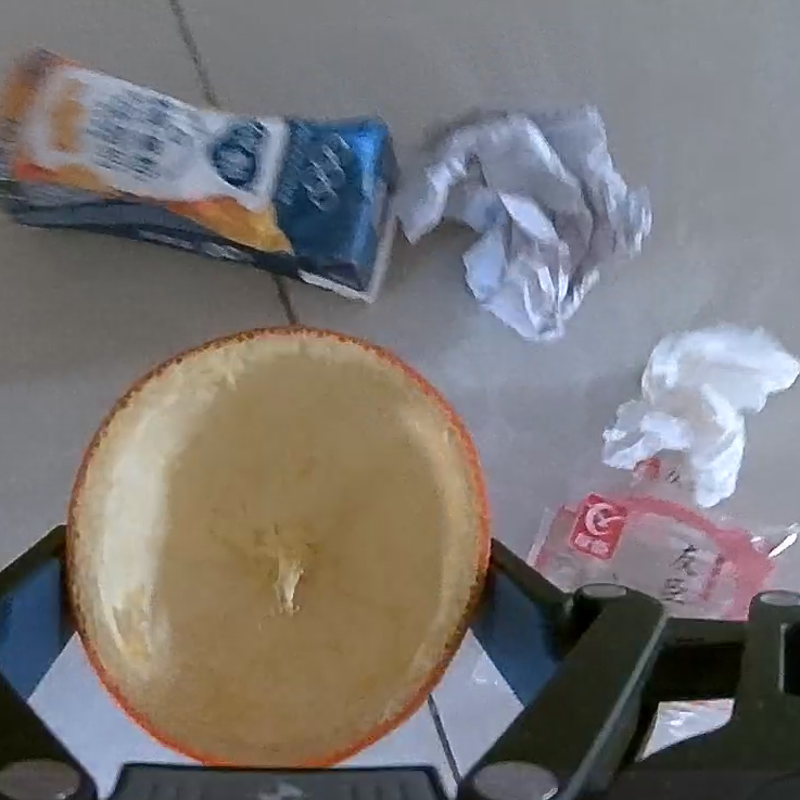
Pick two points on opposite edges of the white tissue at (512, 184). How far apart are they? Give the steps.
Physical size ≈ 6.5 cm
Edge pixels: (450, 127), (600, 264)
Size in the image = √((600 - 450)² + (264 - 127)²) = 203 px
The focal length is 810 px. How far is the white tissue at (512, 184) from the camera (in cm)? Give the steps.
Distance from the camera = focal length · physical size / size in the image = 810 · 6.5 / 203 = 25.9 cm
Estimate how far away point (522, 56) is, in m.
0.26
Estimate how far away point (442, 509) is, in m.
0.12
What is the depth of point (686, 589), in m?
0.22
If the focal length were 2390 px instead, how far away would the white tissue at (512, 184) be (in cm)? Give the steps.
Distance from the camera = focal length · physical size / size in the image = 2390 · 6.5 / 203 = 76.5 cm
